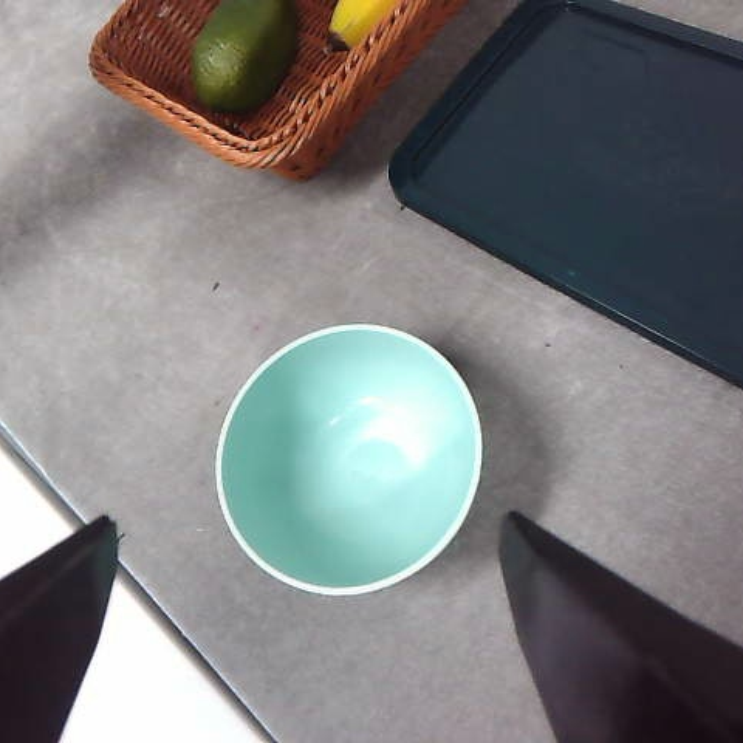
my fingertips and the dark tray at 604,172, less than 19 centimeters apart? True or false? False.
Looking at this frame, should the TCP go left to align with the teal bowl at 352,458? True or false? False.
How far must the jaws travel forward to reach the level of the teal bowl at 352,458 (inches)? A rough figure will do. 8
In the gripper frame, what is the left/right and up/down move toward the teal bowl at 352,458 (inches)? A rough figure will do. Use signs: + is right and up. [1, -4]
